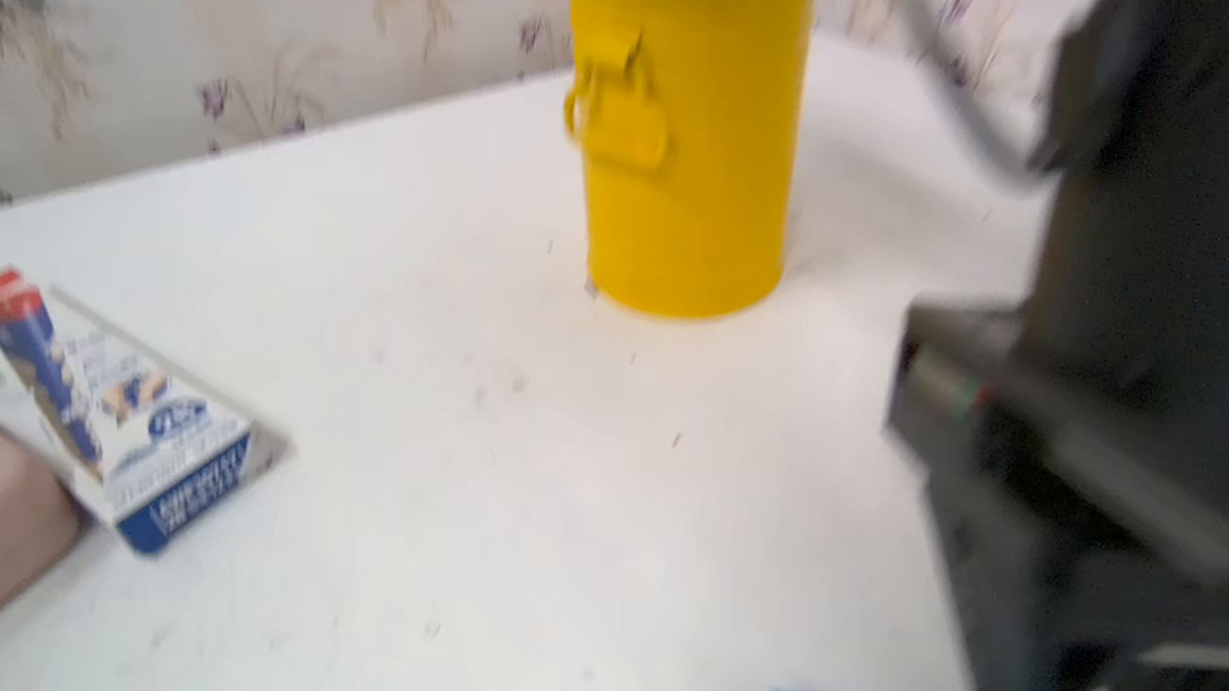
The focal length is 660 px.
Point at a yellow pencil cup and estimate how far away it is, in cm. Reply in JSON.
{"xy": [685, 55], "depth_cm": 21.0}
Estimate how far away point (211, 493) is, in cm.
21.1
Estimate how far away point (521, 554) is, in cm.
19.8
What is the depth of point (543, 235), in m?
0.33
